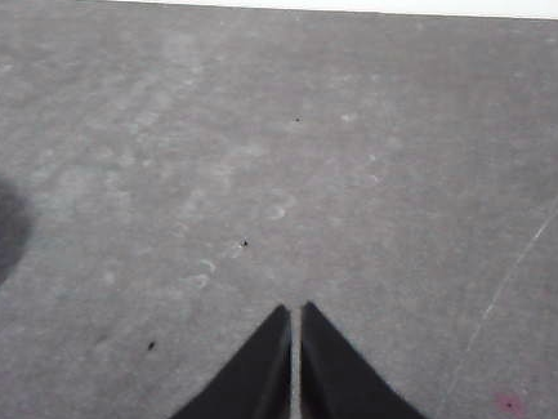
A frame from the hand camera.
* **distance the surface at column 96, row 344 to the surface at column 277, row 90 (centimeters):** 29.0
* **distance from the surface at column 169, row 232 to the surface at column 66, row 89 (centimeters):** 23.8
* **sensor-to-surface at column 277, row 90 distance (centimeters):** 49.9
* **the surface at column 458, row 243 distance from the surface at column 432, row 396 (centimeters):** 10.7
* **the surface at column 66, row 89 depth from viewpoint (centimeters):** 50.9
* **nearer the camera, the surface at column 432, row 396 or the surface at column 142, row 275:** surface at column 432, row 396
